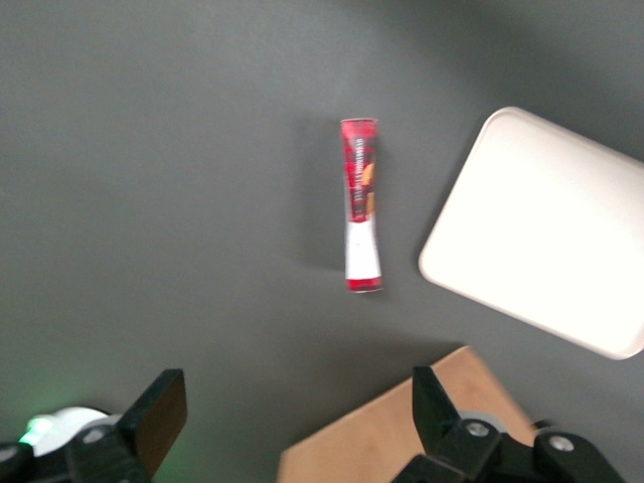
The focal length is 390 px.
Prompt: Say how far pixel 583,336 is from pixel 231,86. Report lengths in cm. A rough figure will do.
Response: 65 centimetres.

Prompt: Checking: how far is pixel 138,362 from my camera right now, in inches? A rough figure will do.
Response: 25 inches.

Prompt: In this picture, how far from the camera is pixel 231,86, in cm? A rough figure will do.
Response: 54 centimetres.

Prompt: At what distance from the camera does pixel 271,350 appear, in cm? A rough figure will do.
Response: 62 centimetres.

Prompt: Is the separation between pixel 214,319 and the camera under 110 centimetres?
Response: Yep.

